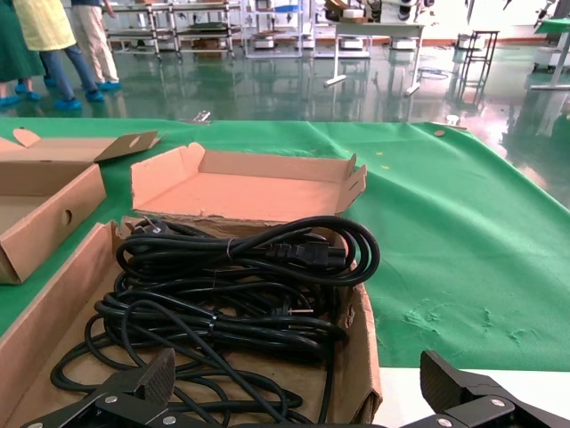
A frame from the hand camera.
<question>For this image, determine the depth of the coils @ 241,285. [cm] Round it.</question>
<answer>30 centimetres</answer>
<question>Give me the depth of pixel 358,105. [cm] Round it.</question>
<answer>299 centimetres</answer>
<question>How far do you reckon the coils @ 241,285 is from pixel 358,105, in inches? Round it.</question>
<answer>116 inches</answer>
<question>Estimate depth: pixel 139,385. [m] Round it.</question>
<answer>0.11 metres</answer>
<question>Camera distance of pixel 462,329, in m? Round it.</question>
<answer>0.29 metres</answer>
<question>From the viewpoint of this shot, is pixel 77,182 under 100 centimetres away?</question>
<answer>yes</answer>
